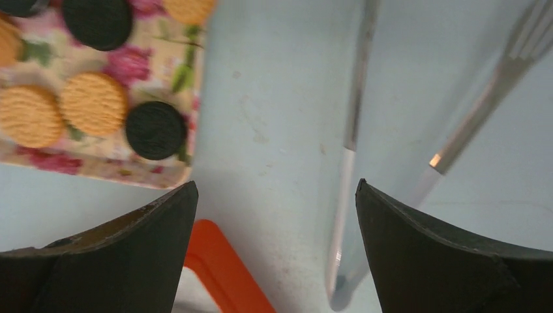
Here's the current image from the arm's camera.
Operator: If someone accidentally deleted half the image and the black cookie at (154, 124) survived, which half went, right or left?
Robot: Right
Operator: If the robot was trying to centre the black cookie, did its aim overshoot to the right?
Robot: Yes
